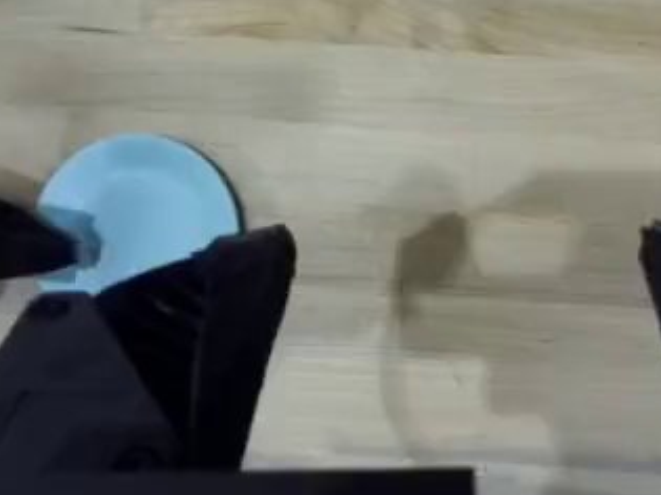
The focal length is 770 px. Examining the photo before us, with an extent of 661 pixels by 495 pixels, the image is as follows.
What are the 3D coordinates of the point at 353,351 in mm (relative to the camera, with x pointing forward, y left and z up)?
(431, -14, -57)

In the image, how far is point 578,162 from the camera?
407 millimetres

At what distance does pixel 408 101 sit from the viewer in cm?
42.4

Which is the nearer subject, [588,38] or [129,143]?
[588,38]

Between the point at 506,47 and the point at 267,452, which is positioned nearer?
the point at 506,47

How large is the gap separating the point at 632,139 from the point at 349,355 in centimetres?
19.7

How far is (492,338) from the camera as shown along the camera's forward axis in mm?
417

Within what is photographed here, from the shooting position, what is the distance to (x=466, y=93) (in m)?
0.418

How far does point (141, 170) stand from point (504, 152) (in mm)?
201

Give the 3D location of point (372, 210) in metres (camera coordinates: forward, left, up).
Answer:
(0.429, -0.024, 0.021)

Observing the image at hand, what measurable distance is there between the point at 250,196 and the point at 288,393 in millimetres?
111

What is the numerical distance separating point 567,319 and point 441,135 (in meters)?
0.124

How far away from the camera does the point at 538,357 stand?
41.2 centimetres

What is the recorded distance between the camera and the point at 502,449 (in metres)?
0.416

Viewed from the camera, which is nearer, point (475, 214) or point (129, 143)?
point (475, 214)

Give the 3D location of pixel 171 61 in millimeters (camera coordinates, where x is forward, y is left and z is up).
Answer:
(449, 89, 106)

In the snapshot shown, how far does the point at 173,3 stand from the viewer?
0.449 metres

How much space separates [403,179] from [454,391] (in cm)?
12.0

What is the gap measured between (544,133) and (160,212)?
0.217 m

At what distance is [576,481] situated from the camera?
0.409 m

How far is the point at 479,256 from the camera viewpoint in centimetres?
41.8
